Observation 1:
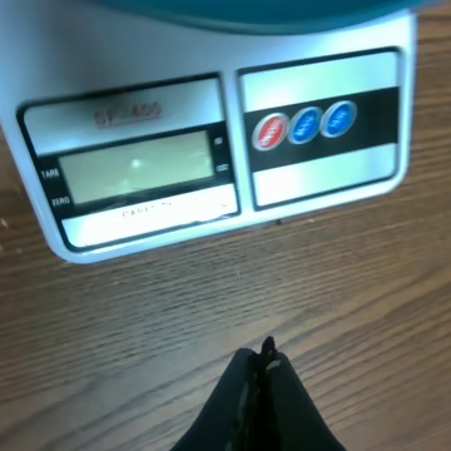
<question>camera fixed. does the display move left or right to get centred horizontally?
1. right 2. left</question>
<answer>1. right</answer>
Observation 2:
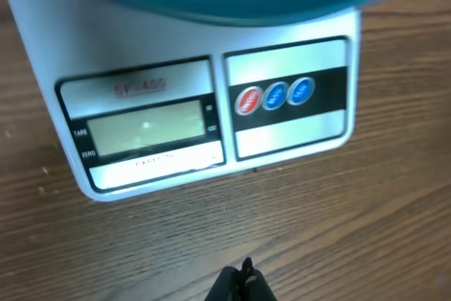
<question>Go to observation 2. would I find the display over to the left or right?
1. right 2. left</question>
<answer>2. left</answer>
